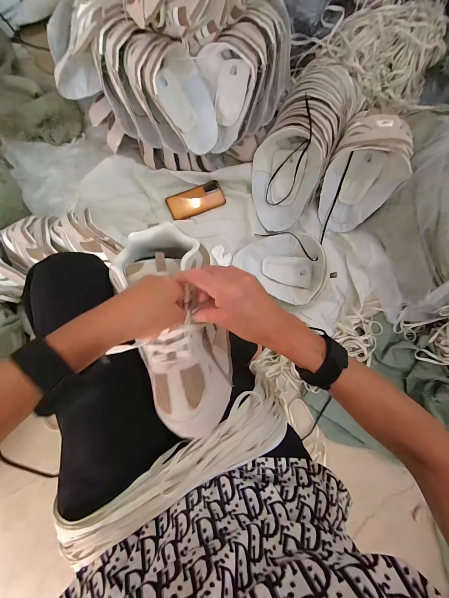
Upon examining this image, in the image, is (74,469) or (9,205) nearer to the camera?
(74,469)

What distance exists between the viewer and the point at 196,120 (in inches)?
24.74

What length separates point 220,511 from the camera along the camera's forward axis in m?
0.282

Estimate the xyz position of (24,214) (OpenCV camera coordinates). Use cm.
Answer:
(-49.2, -21.0, 61.8)

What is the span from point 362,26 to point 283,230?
1.865 feet

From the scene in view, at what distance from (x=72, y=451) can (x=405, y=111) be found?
111.7cm

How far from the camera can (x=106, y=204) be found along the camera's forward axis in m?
0.696

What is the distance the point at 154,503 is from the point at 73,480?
0.325ft

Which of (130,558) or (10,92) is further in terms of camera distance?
(10,92)

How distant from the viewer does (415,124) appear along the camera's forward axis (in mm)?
698

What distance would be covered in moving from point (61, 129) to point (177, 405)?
84.3 centimetres

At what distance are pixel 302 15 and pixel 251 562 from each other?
119.2cm

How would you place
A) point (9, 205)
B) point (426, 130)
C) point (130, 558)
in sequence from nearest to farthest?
point (130, 558), point (9, 205), point (426, 130)

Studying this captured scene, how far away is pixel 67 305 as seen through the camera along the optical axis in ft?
1.008

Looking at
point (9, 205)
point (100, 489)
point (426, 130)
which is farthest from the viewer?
point (426, 130)

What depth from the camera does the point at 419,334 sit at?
72.8 cm

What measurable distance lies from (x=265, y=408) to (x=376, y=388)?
13.7 centimetres

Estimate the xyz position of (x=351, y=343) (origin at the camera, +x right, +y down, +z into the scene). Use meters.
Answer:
(0.357, 0.126, 0.703)

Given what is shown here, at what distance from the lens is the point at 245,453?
1.022 feet

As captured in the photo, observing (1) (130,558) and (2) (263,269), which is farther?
(2) (263,269)

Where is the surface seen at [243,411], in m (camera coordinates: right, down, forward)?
(0.025, 0.145, 0.324)

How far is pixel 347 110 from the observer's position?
652mm

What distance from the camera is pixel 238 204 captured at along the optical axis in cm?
73.9
